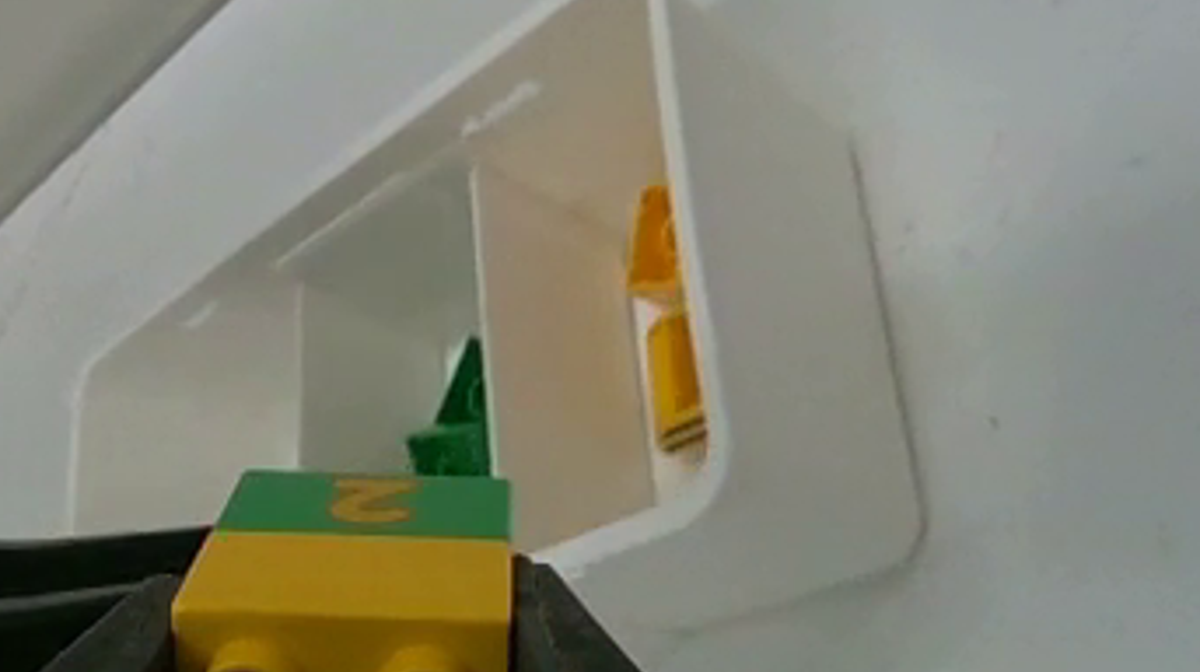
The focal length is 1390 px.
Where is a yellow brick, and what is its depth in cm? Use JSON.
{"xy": [337, 656], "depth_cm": 12.6}
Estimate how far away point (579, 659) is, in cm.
11.4
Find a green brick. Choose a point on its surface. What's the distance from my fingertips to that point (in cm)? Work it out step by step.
Where the fingertips would meet: pixel (353, 599), depth: about 14.9 cm
Green brick: pixel (376, 505), depth: about 15.3 cm
Forward = object depth - fingertip depth = 15.3 - 14.9 = 0.4 cm
Right of the fingertips: about 0.2 cm
Down from the fingertips: about -1.0 cm
Total distance = sqrt(forward^2 + right^2 + down^2) = sqrt(0.4^2 + 0.2^2 + (-1.0)^2) = 1.1 cm
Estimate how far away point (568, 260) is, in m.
0.397
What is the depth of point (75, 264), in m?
0.784
